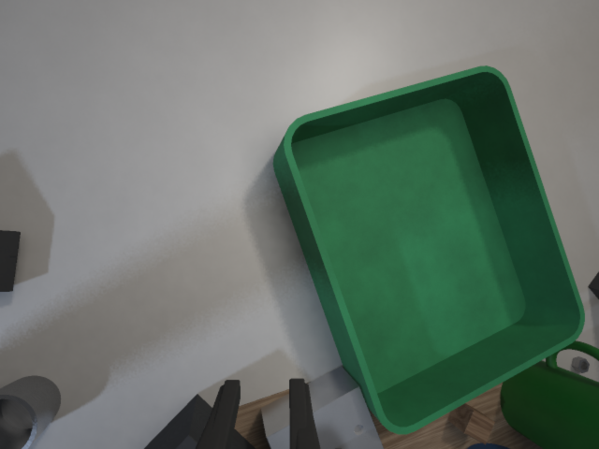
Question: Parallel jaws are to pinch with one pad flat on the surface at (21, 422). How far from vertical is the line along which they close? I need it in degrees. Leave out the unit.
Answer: 0

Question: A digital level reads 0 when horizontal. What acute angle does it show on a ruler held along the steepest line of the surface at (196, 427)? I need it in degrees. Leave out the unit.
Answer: 90

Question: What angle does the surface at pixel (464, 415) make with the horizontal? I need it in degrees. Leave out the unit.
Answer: 90

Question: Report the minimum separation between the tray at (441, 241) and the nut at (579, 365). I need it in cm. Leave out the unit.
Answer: 9.3

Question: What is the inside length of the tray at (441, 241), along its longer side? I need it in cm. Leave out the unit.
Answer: 27.7

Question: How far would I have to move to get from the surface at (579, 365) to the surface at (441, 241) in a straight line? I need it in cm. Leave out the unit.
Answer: 24.2

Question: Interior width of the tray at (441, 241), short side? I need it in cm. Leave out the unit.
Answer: 22.9

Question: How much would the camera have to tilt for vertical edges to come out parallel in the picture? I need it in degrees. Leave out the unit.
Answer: 77

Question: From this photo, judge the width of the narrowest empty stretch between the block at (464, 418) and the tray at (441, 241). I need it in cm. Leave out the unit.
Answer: 4.4

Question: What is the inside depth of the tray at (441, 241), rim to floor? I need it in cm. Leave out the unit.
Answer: 6.1

